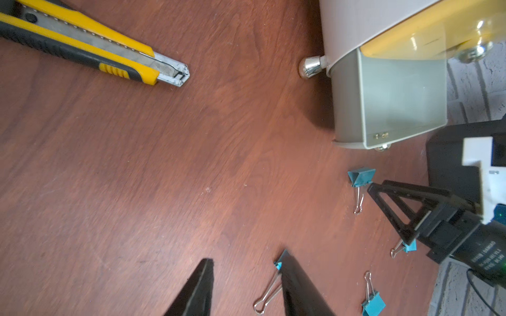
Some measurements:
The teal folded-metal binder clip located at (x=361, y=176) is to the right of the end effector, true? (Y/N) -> Y.
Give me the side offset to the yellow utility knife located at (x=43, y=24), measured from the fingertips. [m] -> 0.135 m to the left.
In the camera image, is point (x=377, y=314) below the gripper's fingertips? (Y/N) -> Y.
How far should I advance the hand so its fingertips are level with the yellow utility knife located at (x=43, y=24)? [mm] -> 80 mm.
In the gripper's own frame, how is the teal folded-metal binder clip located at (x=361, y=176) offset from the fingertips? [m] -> 0.194 m to the right, 0.072 m down and 0.202 m forward.
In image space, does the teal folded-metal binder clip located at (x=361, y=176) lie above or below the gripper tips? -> Above.
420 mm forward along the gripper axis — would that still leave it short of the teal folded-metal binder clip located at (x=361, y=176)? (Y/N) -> N.
